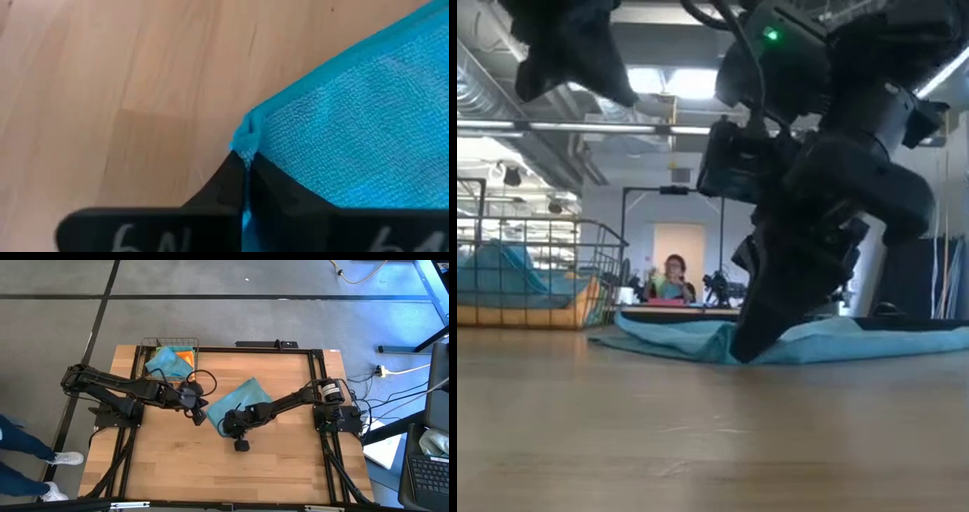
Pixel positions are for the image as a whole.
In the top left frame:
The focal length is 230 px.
Q: Tell which is farther away: the surface at (29, 40) or the towel at pixel (365, 119).
[A] the towel at pixel (365, 119) [B] the surface at (29, 40)
A: [B] the surface at (29, 40)
Q: Along the viewing direction, how far away is the surface at (179, 216)?
[A] 6 cm [B] 3 cm
A: [B] 3 cm
Q: Compute the norm of the vector from the towel at pixel (365, 119) to the surface at (120, 25).
[A] 43 cm [B] 14 cm [C] 30 cm [D] 21 cm
A: [B] 14 cm
Q: Report the depth value at the surface at (394, 71).
[A] 11 cm [B] 8 cm [C] 16 cm [D] 22 cm
A: [A] 11 cm
Q: Guess how far the surface at (432, 47) is from the lens.
[A] 6 cm [B] 3 cm [C] 11 cm
A: [C] 11 cm
Q: Distance between the surface at (29, 40) and the surface at (394, 71) please
[A] 40 cm [B] 11 cm [C] 21 cm [D] 6 cm
A: [C] 21 cm
